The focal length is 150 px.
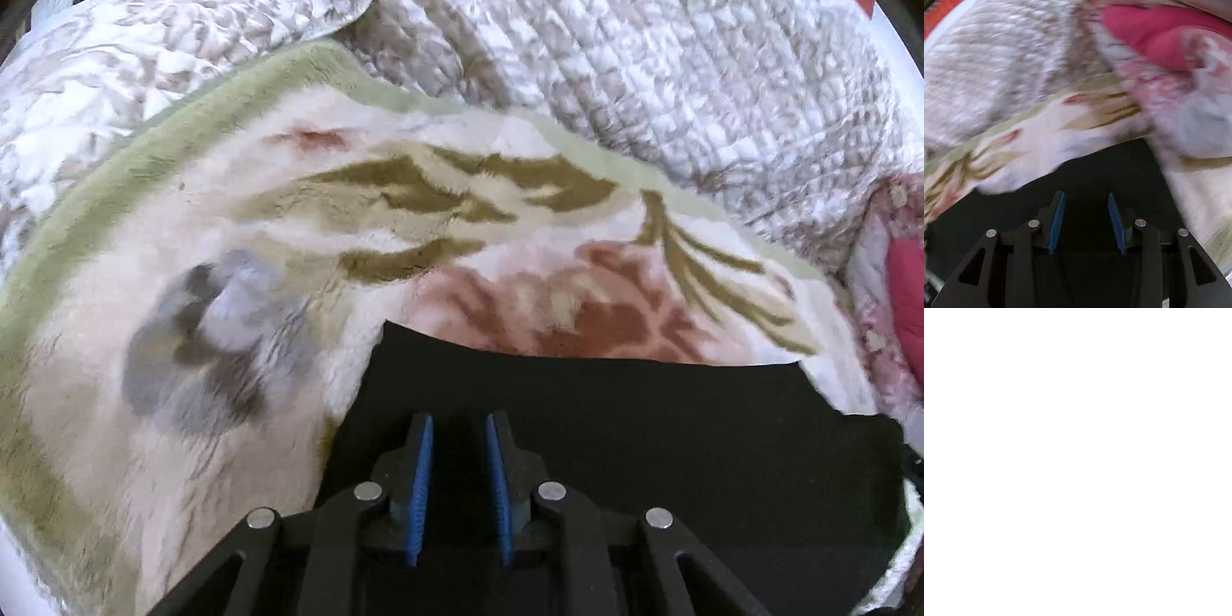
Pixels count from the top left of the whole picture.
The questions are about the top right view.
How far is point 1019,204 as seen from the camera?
0.15 m

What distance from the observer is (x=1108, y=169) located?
135mm

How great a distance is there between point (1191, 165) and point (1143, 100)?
4.44 inches

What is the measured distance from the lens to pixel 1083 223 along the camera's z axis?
0.374 feet

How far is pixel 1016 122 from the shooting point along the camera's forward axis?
1.054 feet

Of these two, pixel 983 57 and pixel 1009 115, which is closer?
pixel 983 57

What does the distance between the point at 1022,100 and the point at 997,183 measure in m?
0.25

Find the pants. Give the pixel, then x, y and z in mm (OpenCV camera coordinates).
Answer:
(1110, 170), at (31, 16, 133)

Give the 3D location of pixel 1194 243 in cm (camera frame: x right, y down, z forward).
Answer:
(6.0, 4.7, 4.6)

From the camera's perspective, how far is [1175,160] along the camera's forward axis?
0.445 ft

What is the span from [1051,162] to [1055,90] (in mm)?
251

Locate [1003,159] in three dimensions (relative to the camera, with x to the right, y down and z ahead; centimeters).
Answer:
(-13.7, 0.8, 23.9)

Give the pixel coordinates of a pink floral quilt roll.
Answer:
[1193,78]

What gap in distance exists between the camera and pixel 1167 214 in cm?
9.5

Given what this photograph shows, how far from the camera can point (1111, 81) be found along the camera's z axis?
11.79 inches

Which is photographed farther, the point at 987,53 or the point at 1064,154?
the point at 987,53

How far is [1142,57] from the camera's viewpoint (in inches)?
8.10

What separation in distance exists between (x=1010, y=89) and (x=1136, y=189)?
0.37 metres
